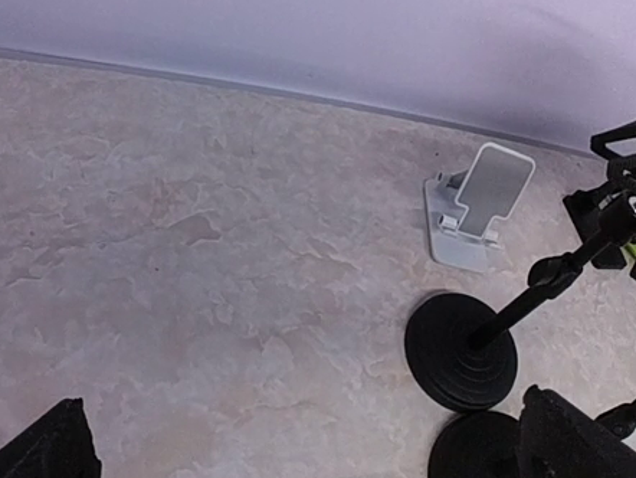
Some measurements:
Getting the TCP in line with the black round-base phone stand at (474, 475) takes 5 inches to the right and 10 inches down.
The gripper's remaining advance to be level with the black round-base phone stand at (474, 475) is 5 inches.
